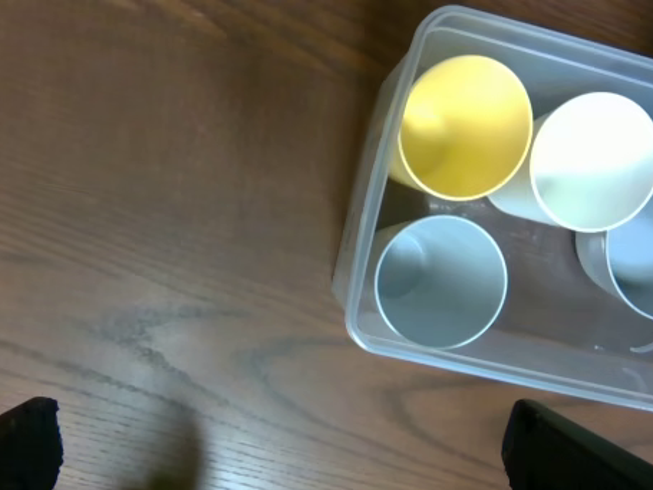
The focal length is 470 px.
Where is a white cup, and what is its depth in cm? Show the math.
Pixel: (580, 187)
Endpoints: (535, 136), (645, 204)
Apparent size = sqrt((645 - 535)^2 + (204 - 136)^2) = 129 px
True size ≈ 7.3 cm
Distance = focal length * true size / apparent size = 470 * 7.3 / 129 = 26.6 cm
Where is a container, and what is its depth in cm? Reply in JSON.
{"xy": [567, 344], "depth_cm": 36.5}
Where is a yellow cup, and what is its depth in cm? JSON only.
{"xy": [468, 121], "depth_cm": 29.4}
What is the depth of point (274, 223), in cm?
33.6
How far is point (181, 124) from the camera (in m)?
0.323
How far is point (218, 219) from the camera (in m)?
0.332
